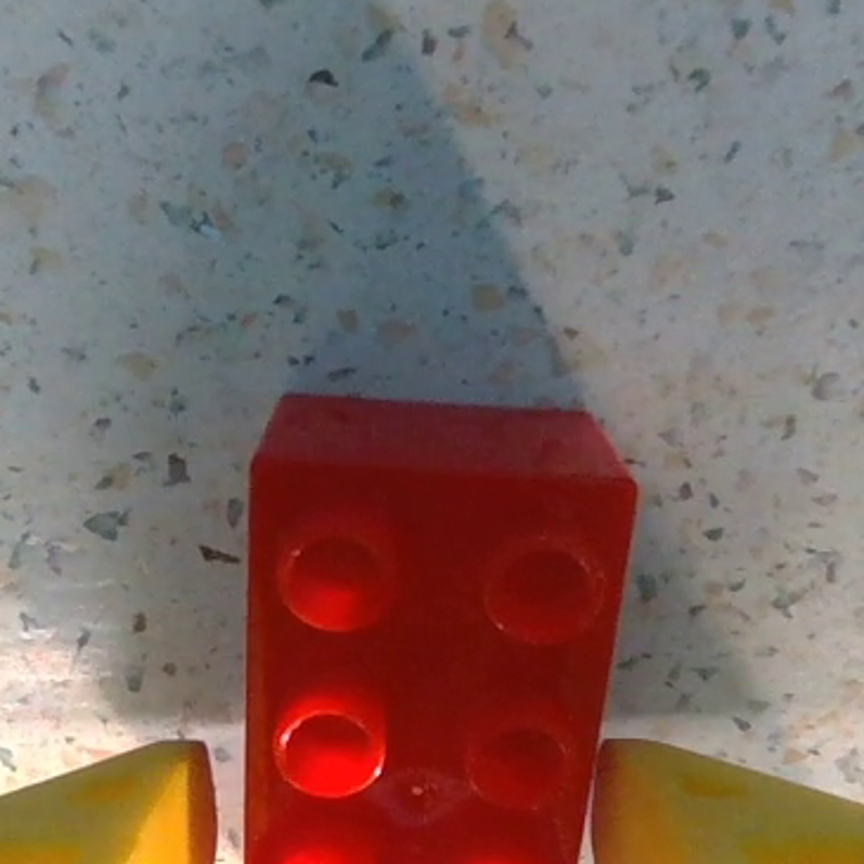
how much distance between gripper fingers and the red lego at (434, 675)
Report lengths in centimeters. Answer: approximately 2.2 cm
